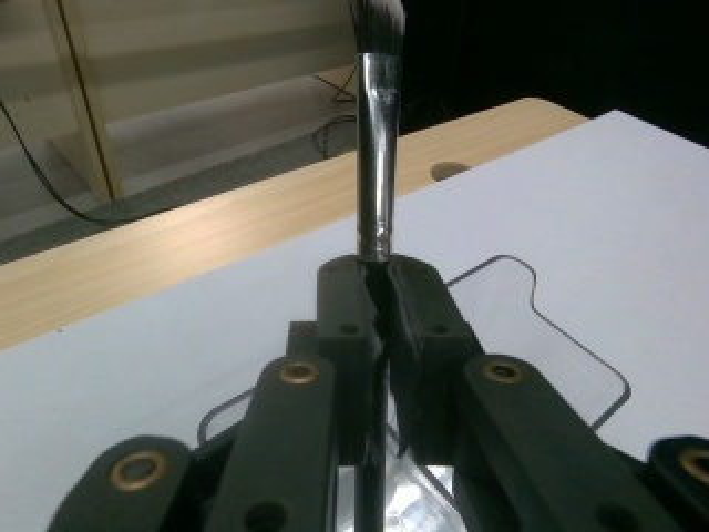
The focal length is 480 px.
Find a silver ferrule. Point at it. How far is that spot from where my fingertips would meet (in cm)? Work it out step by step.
Where the fingertips would meet: pixel (372, 293), depth ≈ 11.2 cm
Silver ferrule: pixel (377, 83), depth ≈ 8.8 cm
Ahead = object depth - fingertip depth = 8.8 - 11.2 = -2.4 cm
Right of the fingertips ≈ -0.1 cm
Down from the fingertips ≈ -4.0 cm
Distance = √(ahead² + right² + down²) = √((-2.4)² + (-0.1)² + (-4.0)²) = 4.7 cm
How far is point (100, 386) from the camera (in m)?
0.24
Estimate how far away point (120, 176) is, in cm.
155.0
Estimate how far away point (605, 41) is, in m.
1.02
